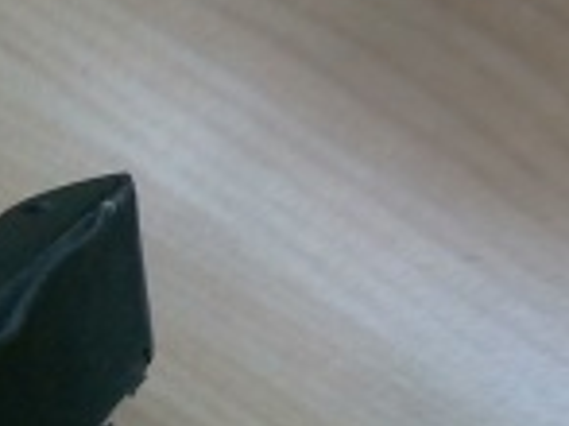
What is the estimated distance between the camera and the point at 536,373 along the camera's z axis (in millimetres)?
128

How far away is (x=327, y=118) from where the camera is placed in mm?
155

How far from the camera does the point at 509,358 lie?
0.13m

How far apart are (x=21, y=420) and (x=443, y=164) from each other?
92 millimetres

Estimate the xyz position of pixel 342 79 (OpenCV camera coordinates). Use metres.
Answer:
(0.011, -0.025, 0.158)

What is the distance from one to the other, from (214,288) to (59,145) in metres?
0.04

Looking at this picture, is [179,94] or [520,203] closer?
[520,203]

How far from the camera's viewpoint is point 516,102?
149mm

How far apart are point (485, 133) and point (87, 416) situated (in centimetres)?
9.0

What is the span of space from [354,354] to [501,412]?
0.97 inches

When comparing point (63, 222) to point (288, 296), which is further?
point (288, 296)

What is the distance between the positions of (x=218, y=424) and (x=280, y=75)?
0.209 ft

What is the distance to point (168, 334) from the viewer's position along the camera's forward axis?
0.14 m

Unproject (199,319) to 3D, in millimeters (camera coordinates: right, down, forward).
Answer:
(-13, 17, 143)

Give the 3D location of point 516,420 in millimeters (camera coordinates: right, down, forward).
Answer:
(35, 32, 126)

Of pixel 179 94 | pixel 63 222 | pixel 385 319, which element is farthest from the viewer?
pixel 179 94

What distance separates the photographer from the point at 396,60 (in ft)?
0.52

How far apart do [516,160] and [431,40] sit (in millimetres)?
31

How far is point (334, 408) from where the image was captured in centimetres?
13.2

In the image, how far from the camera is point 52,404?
0.08 meters

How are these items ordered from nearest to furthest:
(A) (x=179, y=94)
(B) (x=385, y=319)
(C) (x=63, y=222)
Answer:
(C) (x=63, y=222) < (B) (x=385, y=319) < (A) (x=179, y=94)

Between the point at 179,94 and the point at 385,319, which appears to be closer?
the point at 385,319

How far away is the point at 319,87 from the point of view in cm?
15.8
